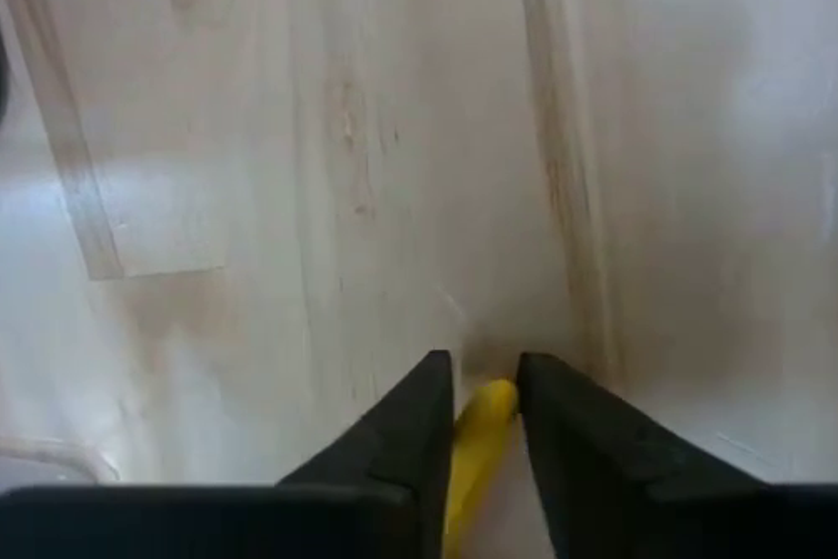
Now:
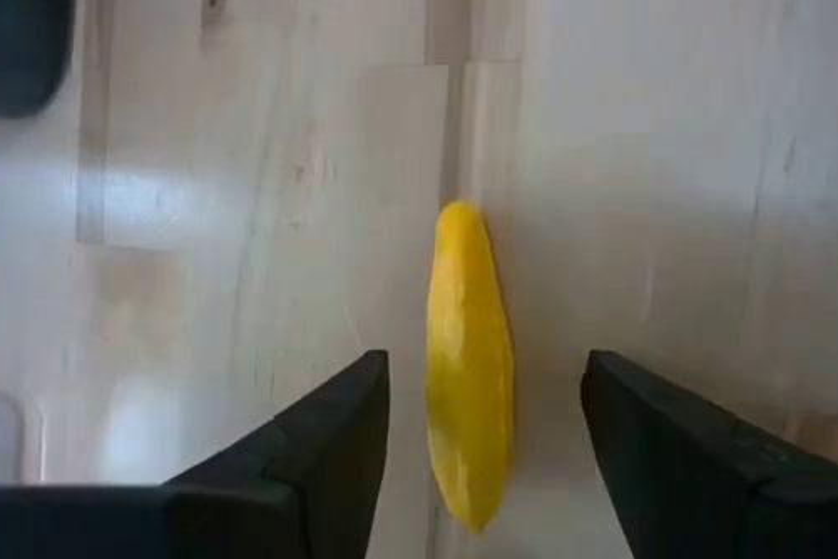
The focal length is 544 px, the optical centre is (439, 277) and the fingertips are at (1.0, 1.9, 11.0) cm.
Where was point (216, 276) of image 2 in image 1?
[275, 285]
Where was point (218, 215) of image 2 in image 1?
[258, 213]
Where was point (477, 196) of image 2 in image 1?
[589, 132]
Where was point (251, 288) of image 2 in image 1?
[323, 291]
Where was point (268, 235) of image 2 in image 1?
[328, 227]
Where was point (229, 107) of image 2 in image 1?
[235, 80]
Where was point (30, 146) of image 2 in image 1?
out of view
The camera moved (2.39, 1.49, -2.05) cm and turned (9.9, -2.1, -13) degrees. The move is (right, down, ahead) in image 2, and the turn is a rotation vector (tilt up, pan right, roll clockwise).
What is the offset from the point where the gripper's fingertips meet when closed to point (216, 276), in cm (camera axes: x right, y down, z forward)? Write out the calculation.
In image 1: (275, 285)
Lens distortion: small
With the camera's turn undone = (275, 285) rotated by (-9.9, 2.1, 13) degrees = (286, 344)
Shift in x = 286 - 216 = 70 px
Pixels from centre = 286 - 439 = -153 px
Depth = (focal length * move right - pixels from centre * move ahead) / shift = (544 * 2.39 - (-153) * (-2.05)) / 70 = (1300.16 - 313.65) / 70 = 986.51 / 70 = 14.1 cm
Right of the camera = (x - centre x) * depth / focal length = (216 - 439) * 14.1 / 544 = -5.8 cm
Down from the camera = (y - centre y) * depth / focal length = (276 - 277) * 14.1 / 544 = 0.0 cm
Offset = (right, down, depth) - fingertips = (-5.8, 0.0, 14.1) - (1.0, 1.9, 11.0) = (-6.8, -1.9, 3.1) cm
Would closing now pinch that exact spot? no
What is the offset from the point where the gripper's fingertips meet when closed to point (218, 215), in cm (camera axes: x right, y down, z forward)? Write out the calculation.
In image 1: (258, 213)
Lens distortion: small
With the camera's turn undone = (258, 213) rotated by (-9.9, 2.1, 13) degrees = (290, 271)
Shift in x = 290 - 218 = 72 px
Pixels from centre = 290 - 439 = -149 px
Depth = (focal length * move right - pixels from centre * move ahead) / shift = (544 * 2.39 - (-149) * (-2.05)) / 72 = (1300.16 - 305.45) / 72 = 994.71 / 72 = 13.8 cm
Right of the camera = (x - centre x) * depth / focal length = (218 - 439) * 13.8 / 544 = -5.6 cm
Down from the camera = (y - centre y) * depth / focal length = (215 - 277) * 13.8 / 544 = -1.6 cm
Offset = (right, down, depth) - fingertips = (-5.6, -1.6, 13.8) - (1.0, 1.9, 11.0) = (-6.6, -3.5, 2.8) cm
Would closing now pinch that exact spot? no
